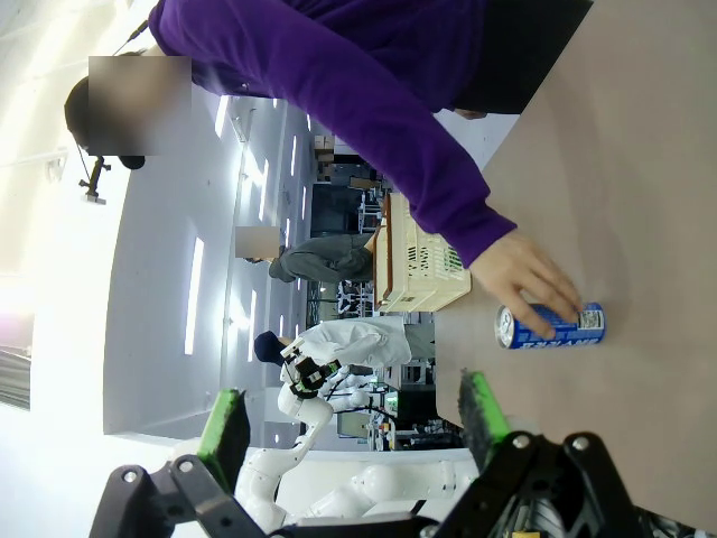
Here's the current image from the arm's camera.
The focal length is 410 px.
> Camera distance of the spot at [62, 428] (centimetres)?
About 174.9 cm from the camera.
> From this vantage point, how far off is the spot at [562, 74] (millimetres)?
Roughly 495 mm from the viewpoint.
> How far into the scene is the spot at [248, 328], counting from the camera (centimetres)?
The spot at [248, 328] sits about 431.0 cm away.
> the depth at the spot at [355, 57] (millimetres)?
474 mm or so.
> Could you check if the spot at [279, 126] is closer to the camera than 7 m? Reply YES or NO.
YES
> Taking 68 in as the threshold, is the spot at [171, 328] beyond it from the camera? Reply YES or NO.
YES
